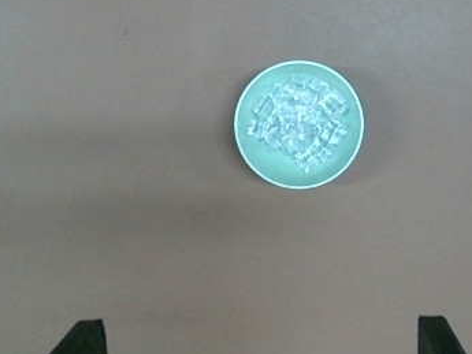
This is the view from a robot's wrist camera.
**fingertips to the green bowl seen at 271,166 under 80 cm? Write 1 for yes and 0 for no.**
1

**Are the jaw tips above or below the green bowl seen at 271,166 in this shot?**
below

